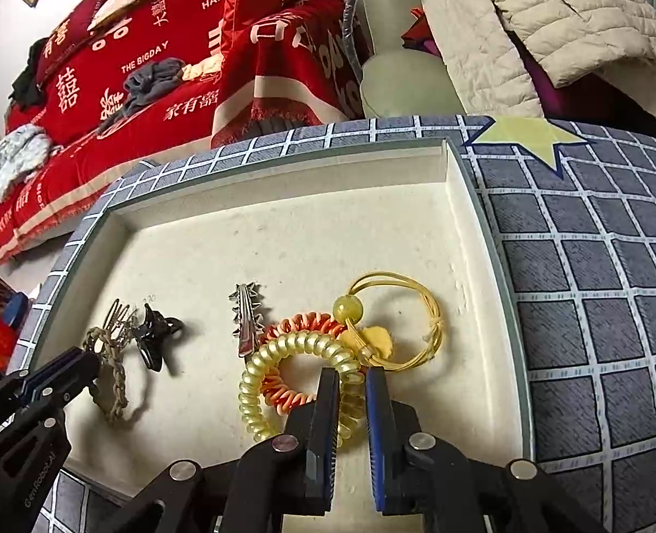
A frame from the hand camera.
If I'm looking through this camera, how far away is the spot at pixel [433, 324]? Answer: 14.3 centimeters
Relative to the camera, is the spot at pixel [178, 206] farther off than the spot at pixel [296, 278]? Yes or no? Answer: Yes
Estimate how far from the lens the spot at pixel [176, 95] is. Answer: 93.8 centimeters
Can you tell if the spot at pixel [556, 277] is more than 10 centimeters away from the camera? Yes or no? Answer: Yes
